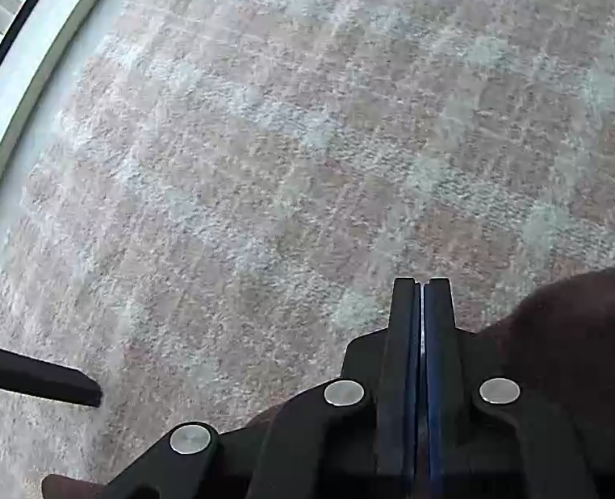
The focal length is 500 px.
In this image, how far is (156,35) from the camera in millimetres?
217

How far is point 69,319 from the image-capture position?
0.688 feet

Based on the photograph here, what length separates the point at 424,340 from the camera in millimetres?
104

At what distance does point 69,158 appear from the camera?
0.747 feet

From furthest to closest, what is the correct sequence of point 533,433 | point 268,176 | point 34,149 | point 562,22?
1. point 34,149
2. point 268,176
3. point 562,22
4. point 533,433

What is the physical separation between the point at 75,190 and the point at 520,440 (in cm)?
21.6

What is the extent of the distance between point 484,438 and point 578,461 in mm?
17

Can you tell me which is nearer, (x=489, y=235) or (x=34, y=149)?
(x=489, y=235)

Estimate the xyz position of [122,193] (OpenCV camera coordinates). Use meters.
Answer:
(-0.081, -0.021, 0.206)

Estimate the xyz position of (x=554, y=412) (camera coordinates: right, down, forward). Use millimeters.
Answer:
(40, 30, 76)

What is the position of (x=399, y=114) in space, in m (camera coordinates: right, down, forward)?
(0.030, -0.044, 0.156)

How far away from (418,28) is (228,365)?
13.5 cm

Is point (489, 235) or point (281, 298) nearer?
point (489, 235)

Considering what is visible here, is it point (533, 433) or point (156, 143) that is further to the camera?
point (156, 143)

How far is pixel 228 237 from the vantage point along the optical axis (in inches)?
6.98

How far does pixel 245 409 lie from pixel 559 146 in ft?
0.433

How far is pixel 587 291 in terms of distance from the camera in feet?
0.401

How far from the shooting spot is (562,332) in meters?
0.123

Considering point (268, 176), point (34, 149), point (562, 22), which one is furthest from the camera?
point (34, 149)

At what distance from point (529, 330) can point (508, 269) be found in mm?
19

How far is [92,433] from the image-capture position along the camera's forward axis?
195 millimetres

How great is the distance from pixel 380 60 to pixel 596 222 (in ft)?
0.298

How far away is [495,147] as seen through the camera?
0.141m
